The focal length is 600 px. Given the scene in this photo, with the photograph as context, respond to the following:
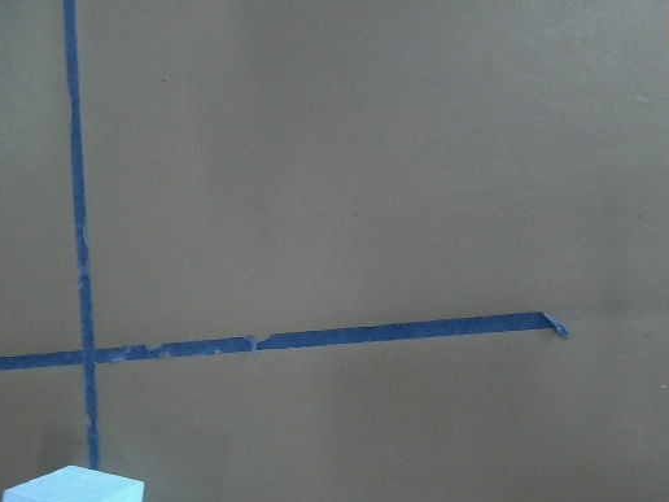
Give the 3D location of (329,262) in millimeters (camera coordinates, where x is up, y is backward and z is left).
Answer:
(-7, -377, 3)

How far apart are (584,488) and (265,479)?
0.623ft

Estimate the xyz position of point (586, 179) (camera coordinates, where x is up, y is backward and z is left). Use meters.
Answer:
(0.040, -0.335, -0.142)

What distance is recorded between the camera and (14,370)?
443mm

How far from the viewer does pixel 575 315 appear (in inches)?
13.03

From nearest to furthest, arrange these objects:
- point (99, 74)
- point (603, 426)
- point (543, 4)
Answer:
point (603, 426) → point (543, 4) → point (99, 74)

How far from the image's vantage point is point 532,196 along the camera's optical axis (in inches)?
13.51

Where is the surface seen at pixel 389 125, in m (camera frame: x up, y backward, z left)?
(0.078, -0.372, -0.034)

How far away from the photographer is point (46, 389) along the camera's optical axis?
1.421ft

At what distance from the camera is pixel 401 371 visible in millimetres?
358

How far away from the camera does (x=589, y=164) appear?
1.100 ft

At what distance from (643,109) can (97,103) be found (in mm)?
359

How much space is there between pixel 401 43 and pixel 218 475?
11.75 inches

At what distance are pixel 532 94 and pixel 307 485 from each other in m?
0.272

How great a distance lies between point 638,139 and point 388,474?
23.9 centimetres

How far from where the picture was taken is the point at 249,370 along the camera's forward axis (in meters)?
0.387

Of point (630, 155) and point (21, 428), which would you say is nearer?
point (630, 155)

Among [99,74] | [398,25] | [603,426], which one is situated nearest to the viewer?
[603,426]

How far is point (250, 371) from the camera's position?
0.387 metres

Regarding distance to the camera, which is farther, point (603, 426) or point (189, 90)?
point (189, 90)

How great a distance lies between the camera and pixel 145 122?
42.5cm

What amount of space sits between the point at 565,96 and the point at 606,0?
5.8cm

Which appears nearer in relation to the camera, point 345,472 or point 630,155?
point 630,155
